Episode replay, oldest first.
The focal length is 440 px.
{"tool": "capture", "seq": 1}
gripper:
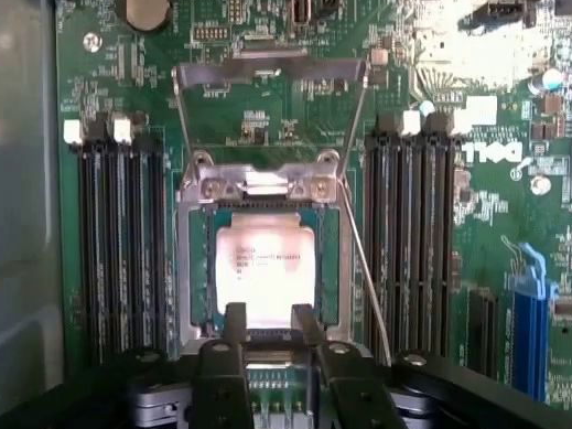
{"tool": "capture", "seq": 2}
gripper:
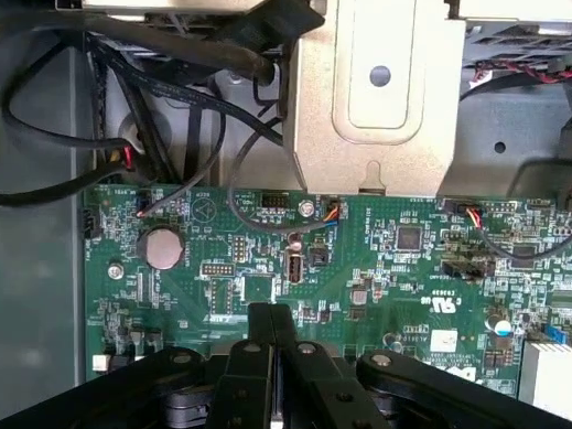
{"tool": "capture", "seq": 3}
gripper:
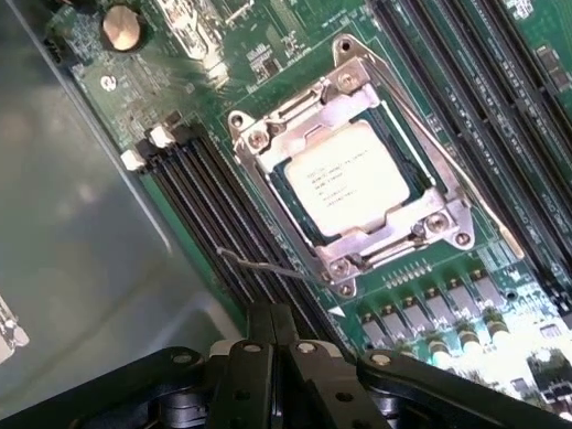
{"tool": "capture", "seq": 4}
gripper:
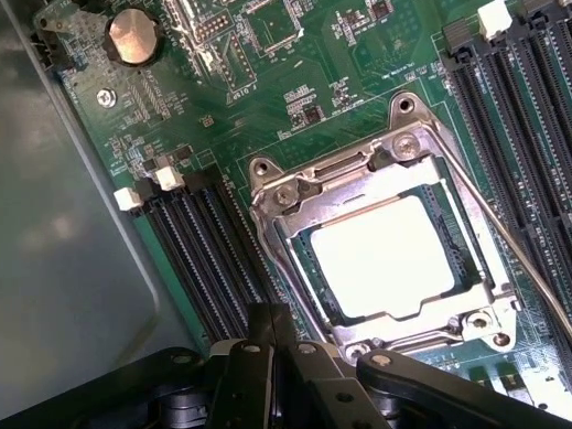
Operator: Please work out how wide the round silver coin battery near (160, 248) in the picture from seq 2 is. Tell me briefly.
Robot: Probably around 2.3 cm.
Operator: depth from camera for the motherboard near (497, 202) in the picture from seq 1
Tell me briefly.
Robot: The camera is 18.9 cm from the motherboard near (497, 202) in the picture from seq 1.
